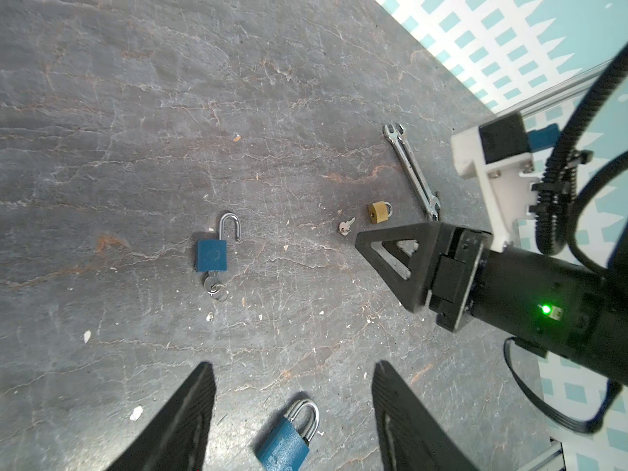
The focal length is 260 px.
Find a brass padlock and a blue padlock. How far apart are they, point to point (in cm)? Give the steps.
Brass padlock: pixel (379, 210), depth ≈ 34.3 cm
Blue padlock: pixel (283, 453), depth ≈ 21.5 cm
Gap in the image plane ≈ 22.9 cm
Depth gap = 34.3 − 21.5 = 12.8 cm
Straight-line distance = √(gap in the image plane² + depth gap²) = √(22.9² + 12.8²) = 26.2 cm
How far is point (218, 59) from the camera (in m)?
0.263
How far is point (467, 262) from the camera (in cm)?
17.1
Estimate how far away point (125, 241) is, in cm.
19.4
